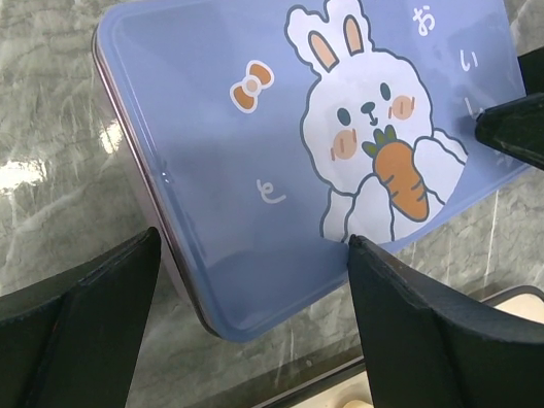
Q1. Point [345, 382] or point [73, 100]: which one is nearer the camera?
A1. point [73, 100]

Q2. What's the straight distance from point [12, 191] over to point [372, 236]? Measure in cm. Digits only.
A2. 14.3

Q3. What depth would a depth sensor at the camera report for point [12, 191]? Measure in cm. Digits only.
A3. 15.7

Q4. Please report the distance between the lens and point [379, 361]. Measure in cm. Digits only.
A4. 10.8

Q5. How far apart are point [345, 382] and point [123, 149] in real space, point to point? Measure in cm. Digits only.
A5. 16.1

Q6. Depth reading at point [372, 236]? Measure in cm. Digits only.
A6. 16.0

